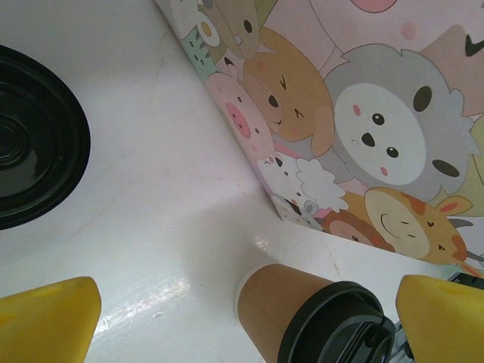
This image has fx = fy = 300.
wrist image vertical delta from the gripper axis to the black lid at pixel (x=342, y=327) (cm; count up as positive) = -7.9
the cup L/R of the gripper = right
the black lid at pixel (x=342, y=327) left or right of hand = right
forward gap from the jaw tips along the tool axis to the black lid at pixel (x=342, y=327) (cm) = 4.9
